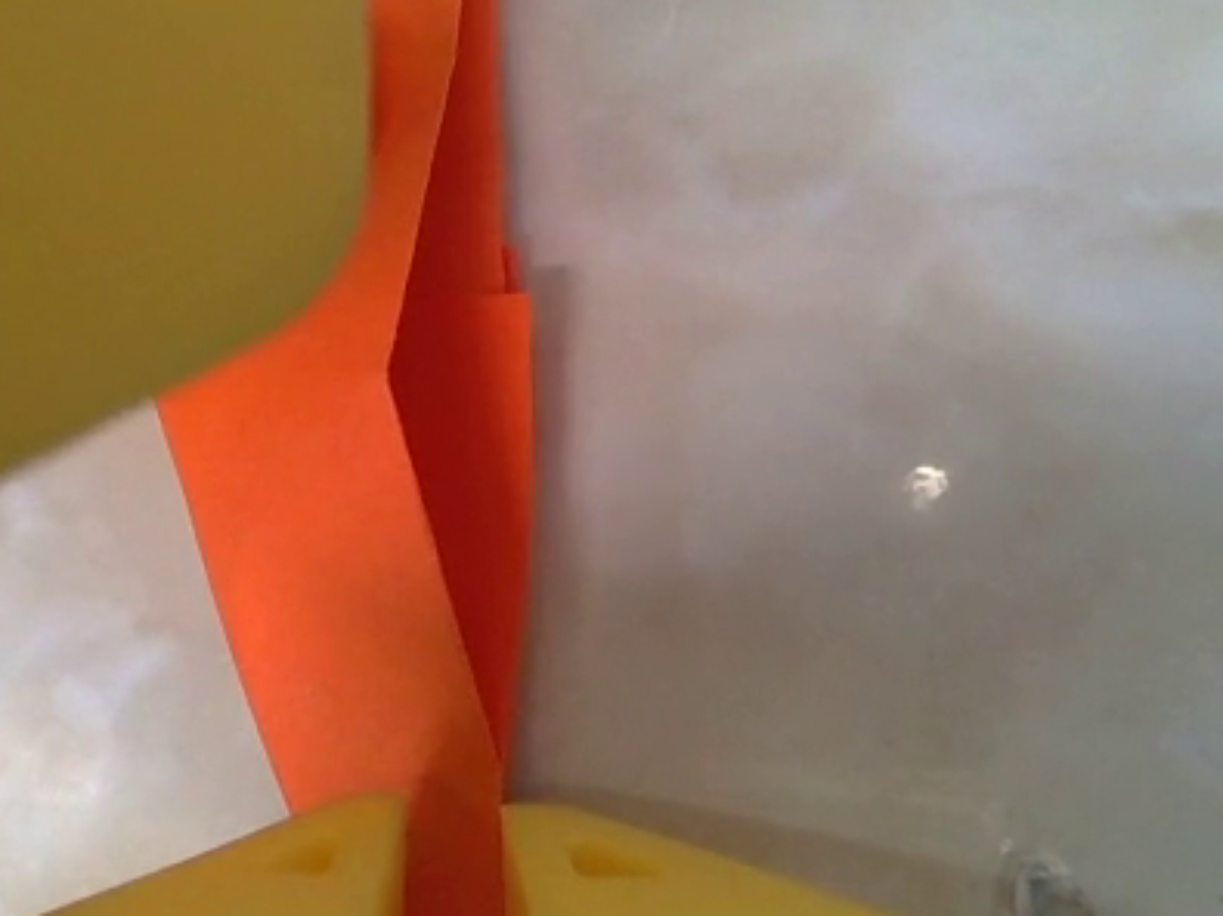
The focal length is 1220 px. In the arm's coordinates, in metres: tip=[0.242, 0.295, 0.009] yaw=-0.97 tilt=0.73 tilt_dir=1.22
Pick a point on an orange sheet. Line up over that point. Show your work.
Orange sheet: at (363, 505)
Going straight down, the gripper lands at: (470, 850)
Gap right in the image ≈ -0.009 m
Gap up in the image ≈ 0.027 m
Image right, in the arm's axes = (cos(yaw), sin(yaw)) = (cos(-0.97), sin(-0.97)) = (0.565, -0.825)
Image up, in the arm's axes = (-sin(yaw), cos(yaw)) = (0.825, 0.565)
Move = gap right × image right + gap up × image up = -0.009 × (0.565, -0.825) + 0.027 × (0.825, 0.565) = (0.017, 0.023) m
New position = tip + move = (0.242, 0.295) + (0.017, 0.023) = (0.259, 0.318) m
Length of the move = √(0.017² + 0.023²) = 0.029 m
Lined up before the move (within 0.02 m)? 0.029 ≥ 0.02, so no
